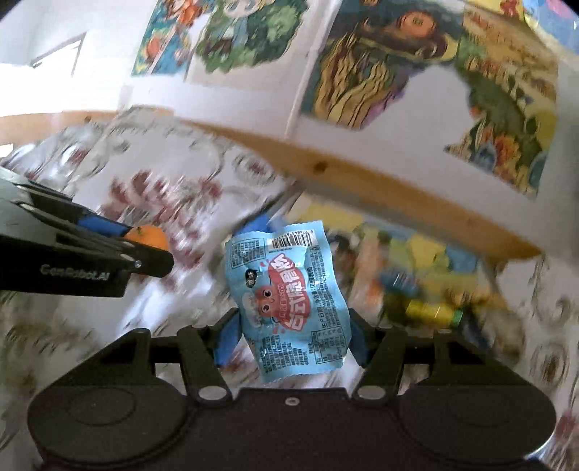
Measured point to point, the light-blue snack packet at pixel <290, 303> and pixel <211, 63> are 61.7 cm apart.
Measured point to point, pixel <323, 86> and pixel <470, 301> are 45.1 cm apart.
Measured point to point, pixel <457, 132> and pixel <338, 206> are 28.1 cm apart.
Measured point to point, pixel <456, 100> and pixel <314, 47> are 29.9 cm apart.
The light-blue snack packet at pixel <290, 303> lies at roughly 13.2 cm from the camera.
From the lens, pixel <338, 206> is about 45.1 cm away.
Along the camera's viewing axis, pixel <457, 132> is 41.0 cm out.
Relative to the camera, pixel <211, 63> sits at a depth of 50.0 cm.
